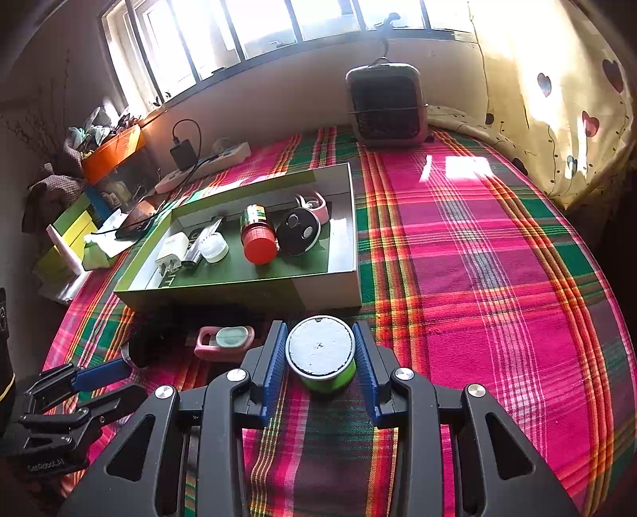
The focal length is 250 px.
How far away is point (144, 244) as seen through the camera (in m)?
0.240

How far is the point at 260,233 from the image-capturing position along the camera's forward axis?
19.5cm

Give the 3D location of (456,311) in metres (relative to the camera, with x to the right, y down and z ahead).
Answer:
(0.089, 0.028, 0.136)

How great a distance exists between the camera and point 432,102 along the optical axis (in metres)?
0.399

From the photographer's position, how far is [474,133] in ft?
1.038

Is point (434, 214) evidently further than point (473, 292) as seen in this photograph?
Yes

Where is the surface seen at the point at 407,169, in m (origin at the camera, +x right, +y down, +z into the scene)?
(0.114, -0.123, 0.275)

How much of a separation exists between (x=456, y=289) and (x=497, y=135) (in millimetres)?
379

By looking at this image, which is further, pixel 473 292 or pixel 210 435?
pixel 473 292

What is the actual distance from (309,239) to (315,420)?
5.20 inches

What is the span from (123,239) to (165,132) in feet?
1.334

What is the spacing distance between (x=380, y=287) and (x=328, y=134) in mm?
409

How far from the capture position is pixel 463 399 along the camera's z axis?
0.063m

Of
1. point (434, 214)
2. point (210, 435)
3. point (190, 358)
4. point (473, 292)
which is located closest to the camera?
point (210, 435)

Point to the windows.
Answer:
[278, 24]

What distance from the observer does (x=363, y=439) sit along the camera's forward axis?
0.101 meters

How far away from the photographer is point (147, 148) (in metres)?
0.562

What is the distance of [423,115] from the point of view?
0.279 meters
